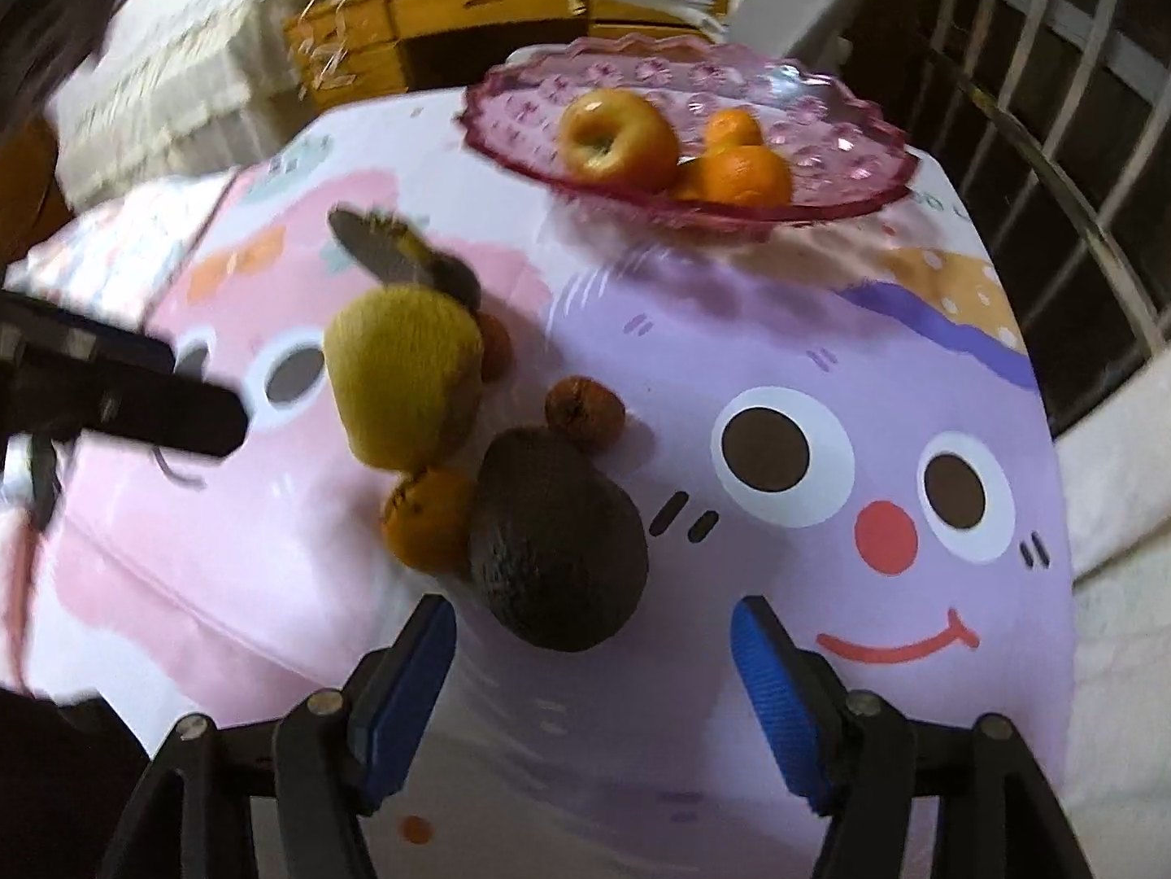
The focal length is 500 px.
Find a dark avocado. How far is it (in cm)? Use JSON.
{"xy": [557, 537], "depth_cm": 14.1}
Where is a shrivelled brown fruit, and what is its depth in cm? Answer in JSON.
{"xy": [589, 413], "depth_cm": 19.0}
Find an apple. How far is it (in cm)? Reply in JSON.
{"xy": [611, 137], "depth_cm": 20.9}
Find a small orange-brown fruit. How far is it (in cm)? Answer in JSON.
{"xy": [426, 512], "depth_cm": 16.7}
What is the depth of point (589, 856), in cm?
14.4
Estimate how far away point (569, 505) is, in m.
0.146
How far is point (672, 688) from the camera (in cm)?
17.0
